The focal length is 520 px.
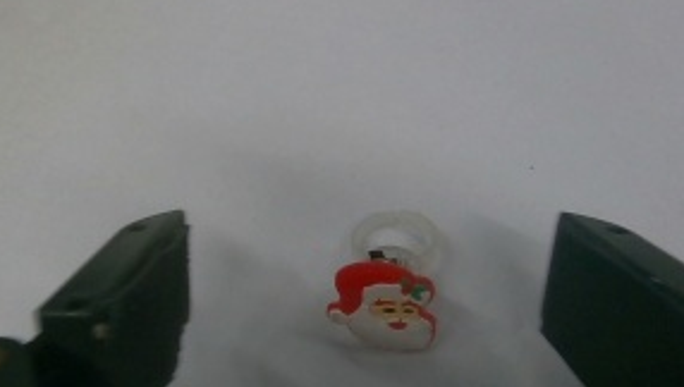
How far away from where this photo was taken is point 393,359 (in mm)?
117

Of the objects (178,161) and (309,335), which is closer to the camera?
(309,335)

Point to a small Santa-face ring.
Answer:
(386, 299)

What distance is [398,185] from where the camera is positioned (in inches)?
5.53

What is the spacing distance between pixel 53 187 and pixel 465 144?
11.4 cm

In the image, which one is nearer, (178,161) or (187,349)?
(187,349)

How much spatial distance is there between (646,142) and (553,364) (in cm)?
7.1

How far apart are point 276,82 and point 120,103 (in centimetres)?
4.7

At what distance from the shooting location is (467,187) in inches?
5.53

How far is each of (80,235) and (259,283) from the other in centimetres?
5.0

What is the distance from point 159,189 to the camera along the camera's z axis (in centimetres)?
13.9

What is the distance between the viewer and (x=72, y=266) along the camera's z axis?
0.13 meters

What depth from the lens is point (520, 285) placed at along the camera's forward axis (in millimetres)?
127

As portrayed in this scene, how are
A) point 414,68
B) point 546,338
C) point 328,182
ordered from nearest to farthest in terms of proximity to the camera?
1. point 546,338
2. point 328,182
3. point 414,68

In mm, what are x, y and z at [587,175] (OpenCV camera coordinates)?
(65, -5, 142)

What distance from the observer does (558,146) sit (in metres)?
0.15

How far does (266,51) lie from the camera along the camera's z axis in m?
0.17

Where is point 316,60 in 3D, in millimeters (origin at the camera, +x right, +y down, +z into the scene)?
(-8, -41, 163)
